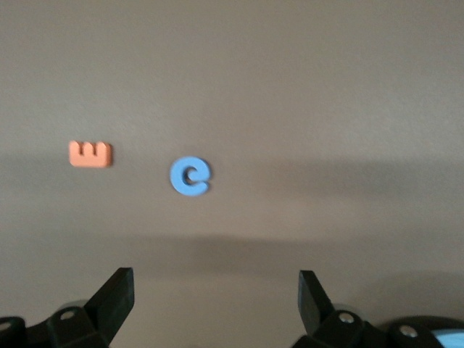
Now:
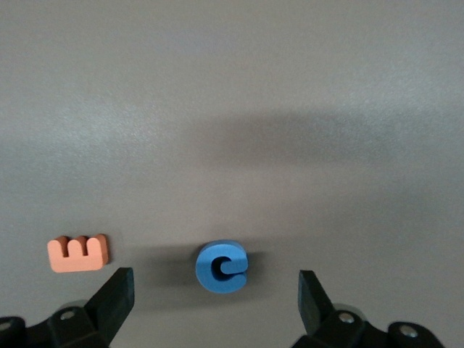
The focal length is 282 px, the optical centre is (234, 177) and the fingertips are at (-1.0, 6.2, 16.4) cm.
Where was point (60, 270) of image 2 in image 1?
[76, 165]
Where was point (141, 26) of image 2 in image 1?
out of view
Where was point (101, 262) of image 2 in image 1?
[105, 163]
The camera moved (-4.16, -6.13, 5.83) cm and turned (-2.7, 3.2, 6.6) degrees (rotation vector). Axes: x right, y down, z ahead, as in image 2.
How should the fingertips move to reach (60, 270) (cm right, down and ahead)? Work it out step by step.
In image 1: (76, 165)
Lens distortion: small
Without the rotation = (76, 165) rotated by (2.7, -3.2, -6.6) degrees = (53, 171)
Shift in y = 171 − 270 = -99 px
Pixels from centre = 171 − 177 = -6 px
Depth = (focal length × move down − pixels from centre × move ahead) / shift = (282 × (-6.13) − (-6) × 5.83) / (-99) = (-1728.66 − (-34.98)) / (-99) = -1693.68 / (-99) = 17.1 cm
Right of the camera ≈ -10.6 cm
Down from the camera ≈ 5.8 cm
Offset = (right, down, depth) − fingertips = (-10.6, 5.8, 17.1) − (-1.0, 6.2, 16.4) = (-9.6, -0.4, 0.7) cm
Between the fingers? no
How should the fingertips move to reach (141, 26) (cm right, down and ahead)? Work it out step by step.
In image 1: out of view, so can't triangulate
Depth ≈ 15.5 cm
Right of the camera = (x − centre x) × depth / focal length = (141 − 234) × 15.5 / 282 = -5.1 cm
Down from the camera = (y − centre y) × depth / focal length = (26 − 177) × 15.5 / 282 = -8.3 cm
Offset = (right, down, depth) − fingertips = (-5.1, -8.3, 15.5) − (-1.0, 6.2, 16.4) = (-4.1, -14.5, -0.9) cm
Between the fingers? no
